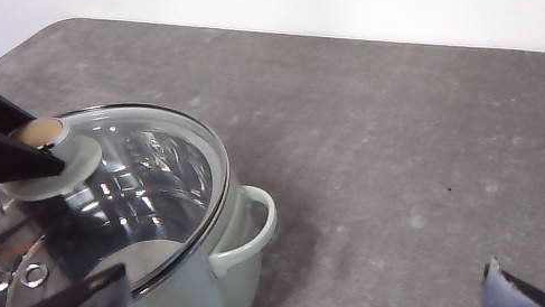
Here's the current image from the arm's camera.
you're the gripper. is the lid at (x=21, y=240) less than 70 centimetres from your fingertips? yes
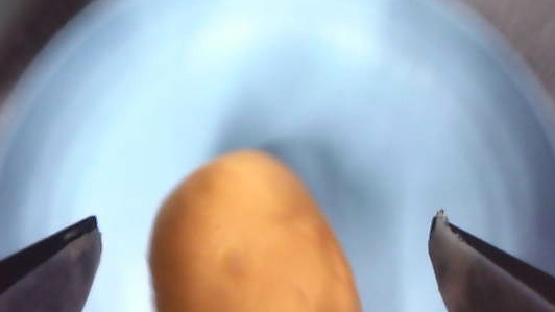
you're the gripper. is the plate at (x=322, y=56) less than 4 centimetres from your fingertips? no
